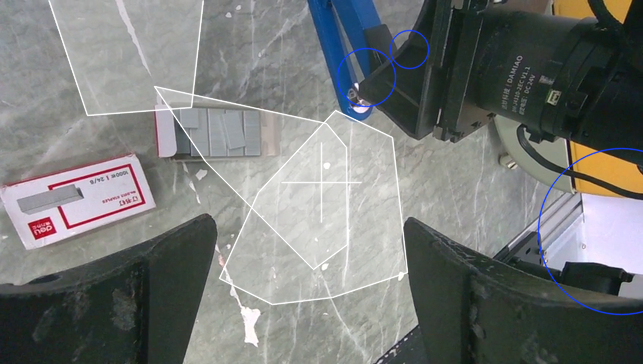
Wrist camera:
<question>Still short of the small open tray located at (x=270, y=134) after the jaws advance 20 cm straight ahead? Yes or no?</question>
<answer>no</answer>
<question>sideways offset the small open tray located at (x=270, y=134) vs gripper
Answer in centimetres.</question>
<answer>left by 3.5 cm</answer>
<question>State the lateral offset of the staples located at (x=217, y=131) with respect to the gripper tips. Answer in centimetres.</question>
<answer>left by 7.1 cm</answer>
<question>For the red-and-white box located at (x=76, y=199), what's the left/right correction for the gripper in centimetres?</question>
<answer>left by 13.7 cm</answer>
